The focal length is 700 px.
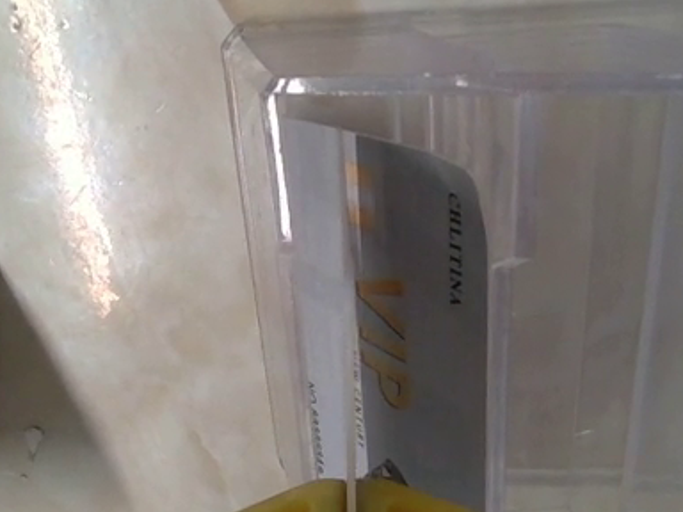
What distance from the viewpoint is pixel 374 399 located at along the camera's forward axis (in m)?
0.127

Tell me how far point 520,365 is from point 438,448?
4.5 centimetres

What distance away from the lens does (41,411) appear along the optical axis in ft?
0.586

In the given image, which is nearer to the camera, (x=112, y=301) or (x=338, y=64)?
(x=338, y=64)

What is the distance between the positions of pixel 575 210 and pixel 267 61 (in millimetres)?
67

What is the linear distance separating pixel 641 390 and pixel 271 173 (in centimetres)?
9.4

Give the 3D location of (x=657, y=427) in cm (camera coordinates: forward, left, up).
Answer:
(15.9, -7.2, -3.9)

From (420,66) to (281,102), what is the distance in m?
0.028

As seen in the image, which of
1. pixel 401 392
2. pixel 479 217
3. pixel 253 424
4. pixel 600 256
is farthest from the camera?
pixel 253 424

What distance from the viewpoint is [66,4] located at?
0.440ft

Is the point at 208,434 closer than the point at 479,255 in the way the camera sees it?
No

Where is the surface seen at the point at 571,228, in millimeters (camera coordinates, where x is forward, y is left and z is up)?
(141, -47, 6)

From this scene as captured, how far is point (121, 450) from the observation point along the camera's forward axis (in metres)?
0.181

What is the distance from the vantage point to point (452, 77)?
12.7cm

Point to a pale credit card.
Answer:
(349, 351)

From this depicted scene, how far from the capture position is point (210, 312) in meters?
0.160

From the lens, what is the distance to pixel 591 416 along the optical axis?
16.0 centimetres

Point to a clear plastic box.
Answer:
[578,22]

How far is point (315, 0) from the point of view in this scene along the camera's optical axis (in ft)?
0.422
